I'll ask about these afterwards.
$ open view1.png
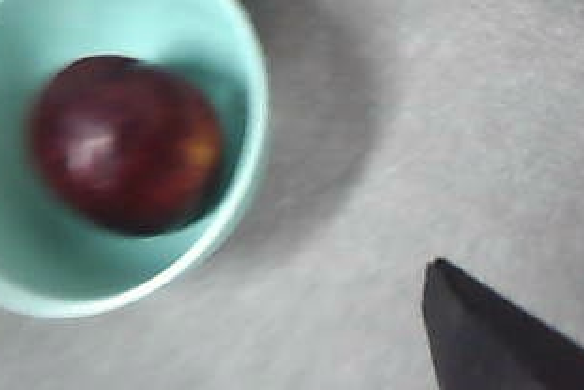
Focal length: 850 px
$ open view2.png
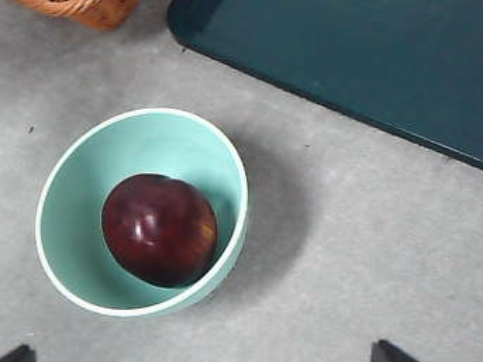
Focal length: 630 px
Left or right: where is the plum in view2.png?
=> left
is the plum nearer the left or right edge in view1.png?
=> left
